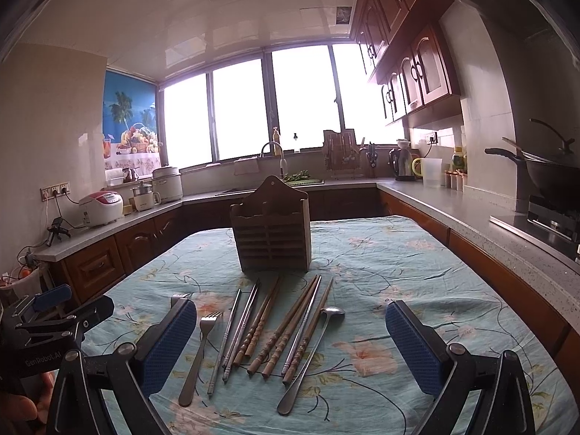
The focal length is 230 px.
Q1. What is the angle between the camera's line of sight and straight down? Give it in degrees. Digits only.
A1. 77

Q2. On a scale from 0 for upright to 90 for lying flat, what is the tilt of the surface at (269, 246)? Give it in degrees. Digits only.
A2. 1

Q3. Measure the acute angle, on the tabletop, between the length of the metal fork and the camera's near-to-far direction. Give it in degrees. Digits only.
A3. 1

